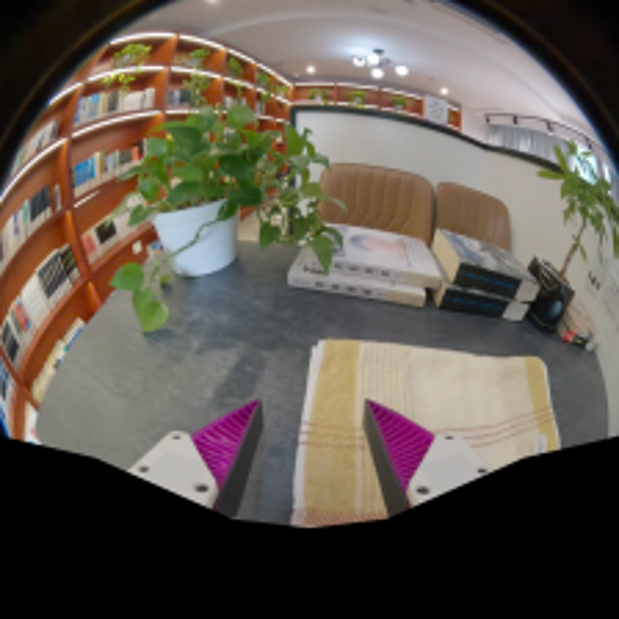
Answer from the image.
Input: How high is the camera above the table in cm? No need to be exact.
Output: The camera is at 22 cm.
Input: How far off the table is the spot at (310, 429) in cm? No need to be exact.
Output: It's 2 cm up.
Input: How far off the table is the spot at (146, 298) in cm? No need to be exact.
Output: It's 5 cm up.
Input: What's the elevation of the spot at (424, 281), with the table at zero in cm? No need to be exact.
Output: It's 4 cm up.
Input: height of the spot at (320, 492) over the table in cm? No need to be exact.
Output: Its height is 2 cm.
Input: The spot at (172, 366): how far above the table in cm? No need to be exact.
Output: Its height is 0 cm.
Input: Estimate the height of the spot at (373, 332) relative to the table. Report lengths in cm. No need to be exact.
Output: Its height is 0 cm.
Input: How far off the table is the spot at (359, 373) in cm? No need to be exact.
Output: It's 2 cm up.
